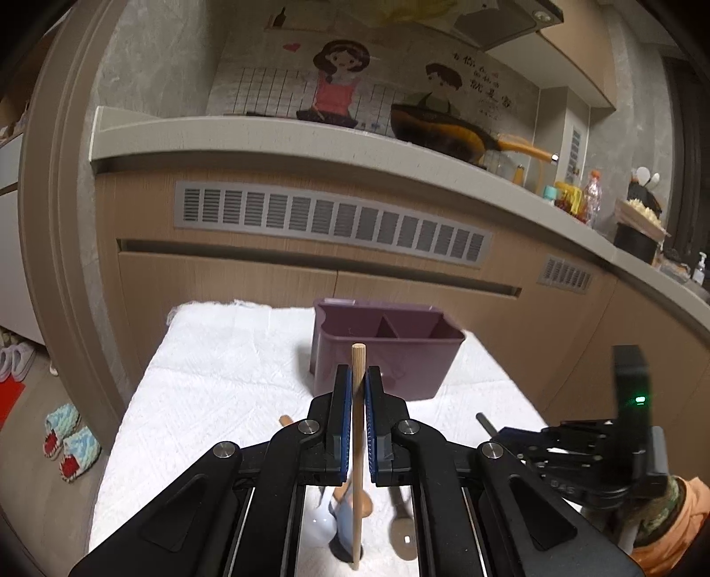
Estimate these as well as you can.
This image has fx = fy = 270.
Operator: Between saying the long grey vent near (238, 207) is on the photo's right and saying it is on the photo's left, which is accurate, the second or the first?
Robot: the second
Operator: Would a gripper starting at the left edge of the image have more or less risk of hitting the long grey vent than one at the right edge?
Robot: more
